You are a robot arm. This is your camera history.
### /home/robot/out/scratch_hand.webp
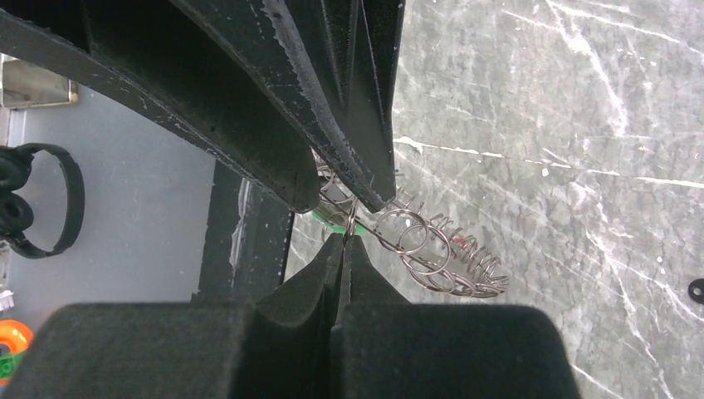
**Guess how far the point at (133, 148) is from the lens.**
19.8 inches

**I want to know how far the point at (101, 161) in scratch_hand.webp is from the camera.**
20.6 inches

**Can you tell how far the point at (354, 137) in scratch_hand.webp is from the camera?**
3.8 inches

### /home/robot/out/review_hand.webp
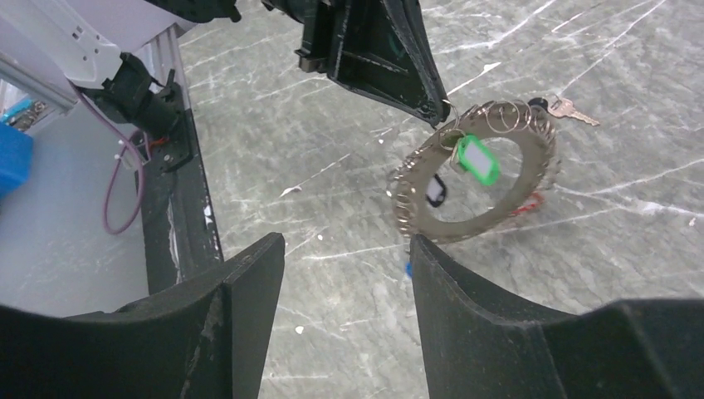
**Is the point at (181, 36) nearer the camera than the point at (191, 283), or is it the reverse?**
The point at (191, 283)

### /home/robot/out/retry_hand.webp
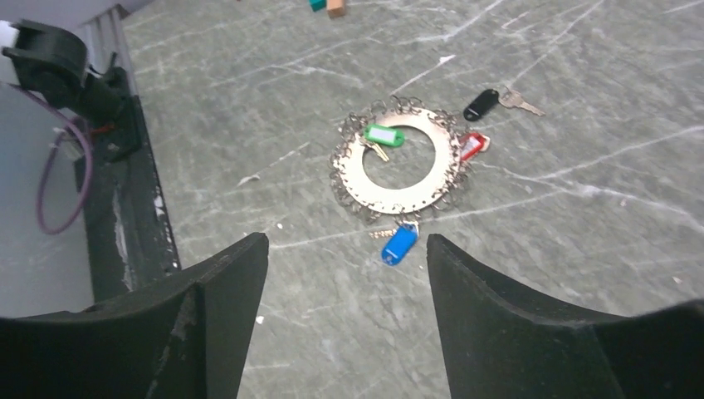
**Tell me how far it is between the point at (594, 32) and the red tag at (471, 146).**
8.2 inches

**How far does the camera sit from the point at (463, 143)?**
15.9 inches

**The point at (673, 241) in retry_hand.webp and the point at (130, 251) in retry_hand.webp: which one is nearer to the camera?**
The point at (673, 241) in retry_hand.webp

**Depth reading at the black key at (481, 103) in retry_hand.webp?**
16.5 inches

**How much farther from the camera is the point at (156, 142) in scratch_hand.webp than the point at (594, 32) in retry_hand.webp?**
2.6 inches

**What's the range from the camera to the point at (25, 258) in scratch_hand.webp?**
22.8 inches

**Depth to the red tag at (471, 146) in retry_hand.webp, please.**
15.8 inches

